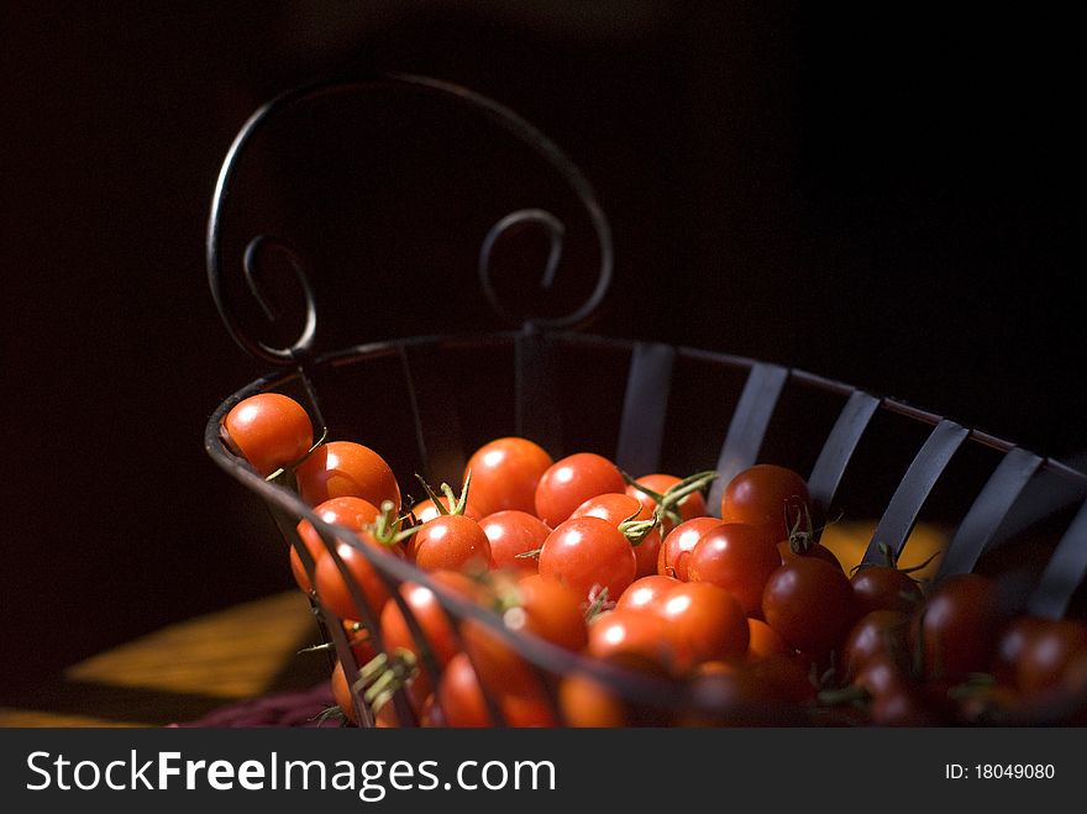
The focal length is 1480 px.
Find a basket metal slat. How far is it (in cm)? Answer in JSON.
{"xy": [747, 427], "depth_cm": 44.3}
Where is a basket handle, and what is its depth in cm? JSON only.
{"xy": [488, 241], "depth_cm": 48.3}
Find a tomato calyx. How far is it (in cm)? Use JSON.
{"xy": [673, 493], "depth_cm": 40.9}
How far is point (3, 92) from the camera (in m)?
0.58
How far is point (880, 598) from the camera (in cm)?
36.5
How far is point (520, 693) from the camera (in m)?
0.31
